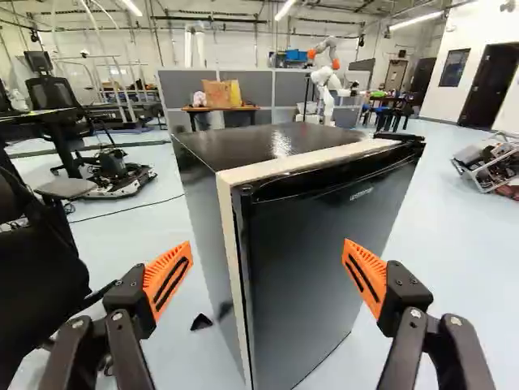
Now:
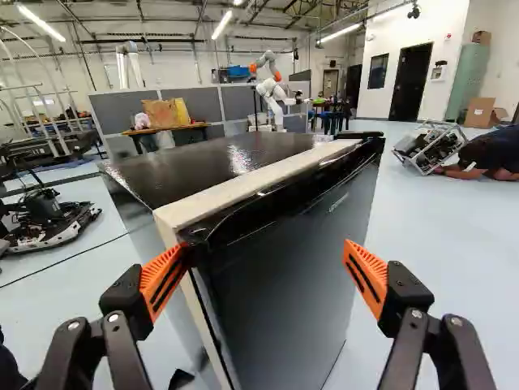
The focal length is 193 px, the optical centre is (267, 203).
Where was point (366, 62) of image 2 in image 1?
[442, 56]
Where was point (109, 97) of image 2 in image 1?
[174, 74]
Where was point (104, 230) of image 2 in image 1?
[156, 191]
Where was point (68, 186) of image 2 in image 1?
[133, 149]
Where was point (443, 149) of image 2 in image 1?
[511, 167]
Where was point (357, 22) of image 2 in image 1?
[438, 10]
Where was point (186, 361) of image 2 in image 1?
[209, 309]
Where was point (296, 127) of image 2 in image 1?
[345, 120]
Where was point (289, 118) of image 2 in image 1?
[339, 110]
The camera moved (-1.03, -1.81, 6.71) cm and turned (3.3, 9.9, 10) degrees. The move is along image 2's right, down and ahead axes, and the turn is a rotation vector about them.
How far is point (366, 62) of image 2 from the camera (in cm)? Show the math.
Match in image 1: (442, 56)
Lens distortion: too large to triangulate
Depth by eye ≈ 645.5 cm
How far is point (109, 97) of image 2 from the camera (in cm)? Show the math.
Match in image 1: (174, 74)
Lens distortion: small
Corrected for the turn = (174, 74) rotated by (-3.3, -9.9, -10) degrees = (110, 98)
Shift in x = 110 - 109 = 1 px, too small to triangulate
Depth by eye ≈ 231.2 cm
